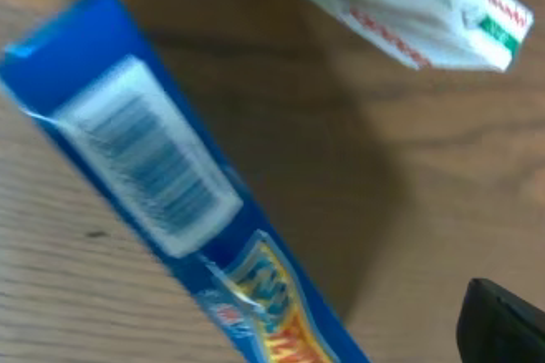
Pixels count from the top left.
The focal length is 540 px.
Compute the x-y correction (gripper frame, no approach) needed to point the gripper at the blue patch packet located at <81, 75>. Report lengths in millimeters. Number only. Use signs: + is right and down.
(-22, -40)
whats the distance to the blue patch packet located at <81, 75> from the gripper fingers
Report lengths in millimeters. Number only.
48
